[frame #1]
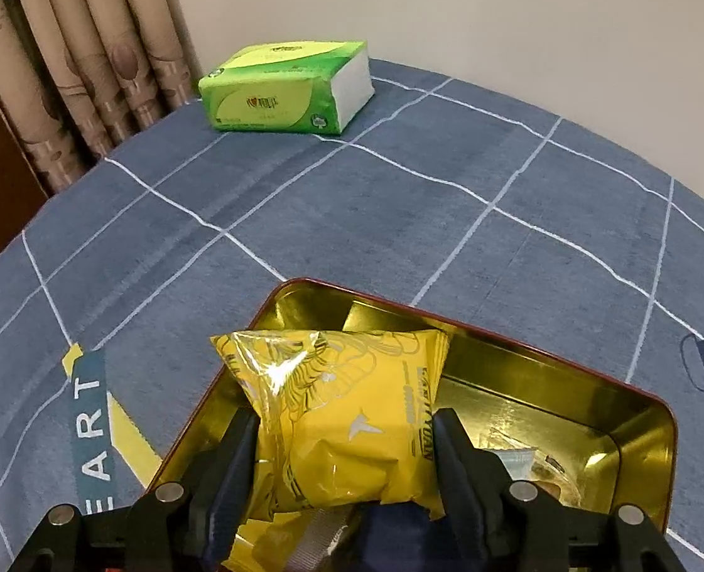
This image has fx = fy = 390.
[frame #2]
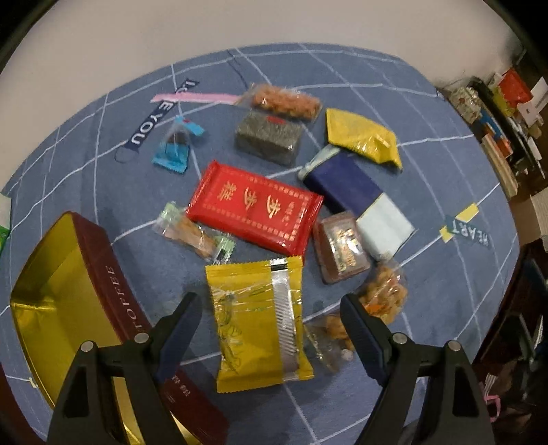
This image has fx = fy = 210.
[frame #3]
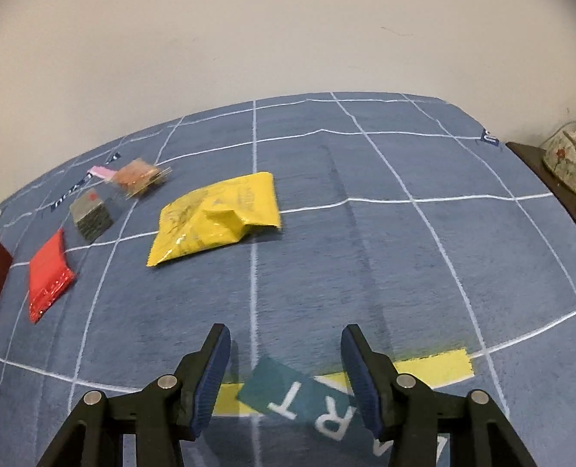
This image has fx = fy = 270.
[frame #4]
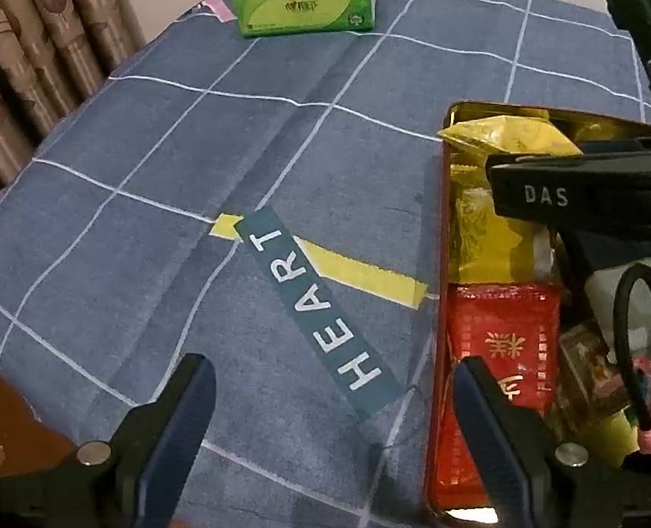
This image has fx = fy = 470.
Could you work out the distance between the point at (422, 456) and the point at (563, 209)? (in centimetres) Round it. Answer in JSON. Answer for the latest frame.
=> {"estimate_cm": 13}
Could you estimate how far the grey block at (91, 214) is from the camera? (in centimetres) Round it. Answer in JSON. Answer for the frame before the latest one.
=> {"estimate_cm": 20}
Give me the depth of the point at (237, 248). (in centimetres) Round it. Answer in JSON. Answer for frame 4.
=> {"estimate_cm": 28}
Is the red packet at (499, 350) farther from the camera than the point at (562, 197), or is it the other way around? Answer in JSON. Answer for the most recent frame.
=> {"estimate": "red packet at (499, 350)"}
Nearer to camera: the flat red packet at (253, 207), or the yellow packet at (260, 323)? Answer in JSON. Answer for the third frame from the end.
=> {"estimate": "yellow packet"}
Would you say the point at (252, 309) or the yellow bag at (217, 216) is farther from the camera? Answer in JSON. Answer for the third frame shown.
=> {"estimate": "yellow bag at (217, 216)"}
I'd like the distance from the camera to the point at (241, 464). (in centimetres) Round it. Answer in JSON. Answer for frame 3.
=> {"estimate_cm": 8}
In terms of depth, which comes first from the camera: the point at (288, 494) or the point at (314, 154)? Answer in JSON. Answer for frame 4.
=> {"estimate": "point at (288, 494)"}
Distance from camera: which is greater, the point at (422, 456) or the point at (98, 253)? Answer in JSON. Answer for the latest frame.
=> {"estimate": "point at (98, 253)"}
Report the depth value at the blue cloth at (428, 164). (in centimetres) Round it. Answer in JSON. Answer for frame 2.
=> {"estimate_cm": 22}
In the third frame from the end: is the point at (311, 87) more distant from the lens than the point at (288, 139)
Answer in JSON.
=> {"estimate": true}
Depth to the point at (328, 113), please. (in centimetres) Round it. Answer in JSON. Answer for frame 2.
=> {"estimate_cm": 21}
